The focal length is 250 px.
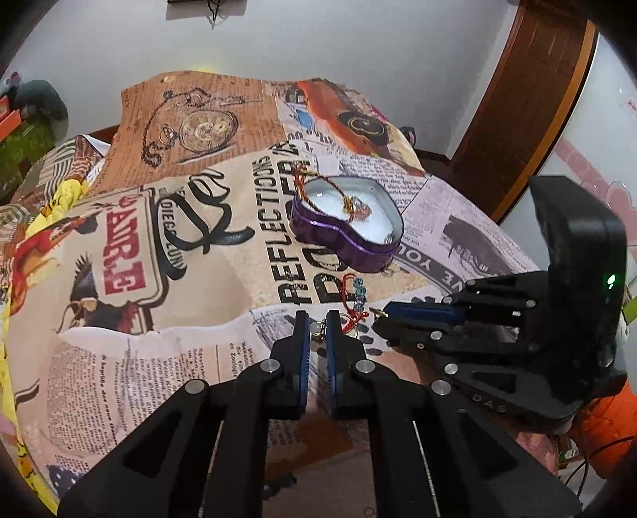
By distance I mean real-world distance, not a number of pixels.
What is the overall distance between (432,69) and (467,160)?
0.863 metres

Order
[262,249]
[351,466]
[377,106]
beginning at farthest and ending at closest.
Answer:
[377,106] → [262,249] → [351,466]

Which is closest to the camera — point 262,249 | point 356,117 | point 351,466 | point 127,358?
point 351,466

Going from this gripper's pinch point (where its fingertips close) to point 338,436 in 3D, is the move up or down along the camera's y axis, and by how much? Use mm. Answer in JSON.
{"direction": "down", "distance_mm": 58}

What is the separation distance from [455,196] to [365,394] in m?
0.364

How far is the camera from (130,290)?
15.1 cm

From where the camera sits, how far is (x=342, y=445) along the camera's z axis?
3.86 inches

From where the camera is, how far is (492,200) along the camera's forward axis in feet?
5.206

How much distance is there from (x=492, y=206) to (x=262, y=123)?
191.5cm

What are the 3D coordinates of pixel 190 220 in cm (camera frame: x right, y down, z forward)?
(-13.1, -3.7, 22.2)

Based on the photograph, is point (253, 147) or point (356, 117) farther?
point (356, 117)

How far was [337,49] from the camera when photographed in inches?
40.61

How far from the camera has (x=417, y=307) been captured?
159 mm

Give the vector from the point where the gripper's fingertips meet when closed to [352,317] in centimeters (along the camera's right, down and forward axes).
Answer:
(2.3, 0.7, 3.5)

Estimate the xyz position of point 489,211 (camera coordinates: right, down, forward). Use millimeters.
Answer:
(1390, -368, 1628)

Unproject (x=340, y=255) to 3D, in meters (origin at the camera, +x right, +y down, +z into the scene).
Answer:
(0.018, -0.001, 0.208)

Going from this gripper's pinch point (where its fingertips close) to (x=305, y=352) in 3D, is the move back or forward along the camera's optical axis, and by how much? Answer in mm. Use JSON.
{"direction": "back", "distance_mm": 43}

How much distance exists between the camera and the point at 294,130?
0.435 m

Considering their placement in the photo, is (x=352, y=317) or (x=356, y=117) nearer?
(x=352, y=317)

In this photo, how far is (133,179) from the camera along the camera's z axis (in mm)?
340

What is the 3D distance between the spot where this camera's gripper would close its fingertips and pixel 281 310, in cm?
3.2

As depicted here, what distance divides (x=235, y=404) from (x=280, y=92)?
2.631ft

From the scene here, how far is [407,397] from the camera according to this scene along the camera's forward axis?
66mm

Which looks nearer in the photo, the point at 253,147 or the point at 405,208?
the point at 405,208

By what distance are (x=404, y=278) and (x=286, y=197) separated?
0.139 metres

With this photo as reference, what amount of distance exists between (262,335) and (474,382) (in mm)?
120

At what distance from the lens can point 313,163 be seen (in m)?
0.286
